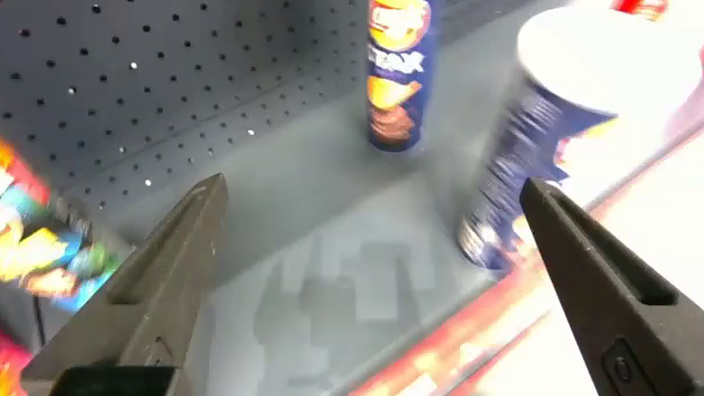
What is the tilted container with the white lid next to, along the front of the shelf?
The red shelf edge
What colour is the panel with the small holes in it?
Dark grey
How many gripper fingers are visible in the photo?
There are two gripper fingers.
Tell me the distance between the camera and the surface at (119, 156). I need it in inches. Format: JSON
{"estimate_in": 14.7}
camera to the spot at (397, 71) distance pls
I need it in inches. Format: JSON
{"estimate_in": 13.5}
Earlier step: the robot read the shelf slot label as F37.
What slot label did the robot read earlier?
F37
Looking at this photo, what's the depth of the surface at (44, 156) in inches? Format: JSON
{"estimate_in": 13.2}
